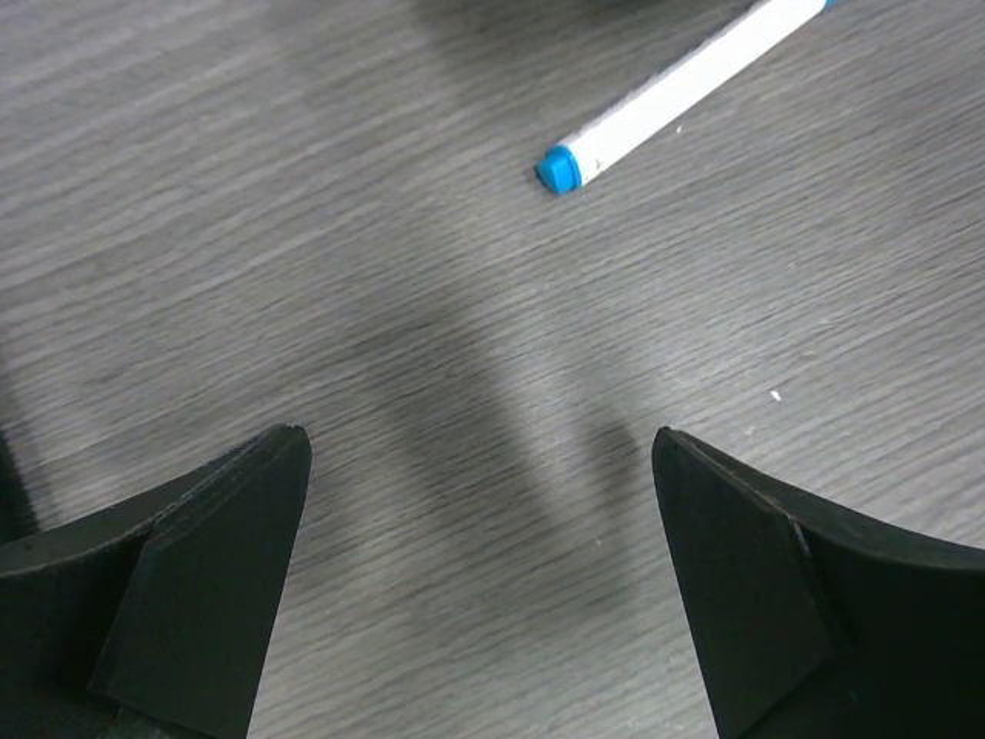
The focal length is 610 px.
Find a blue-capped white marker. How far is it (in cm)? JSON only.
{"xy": [573, 162], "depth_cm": 15.3}
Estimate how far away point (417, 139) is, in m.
0.162
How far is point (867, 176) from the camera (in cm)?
17.0
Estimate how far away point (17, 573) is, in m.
0.061
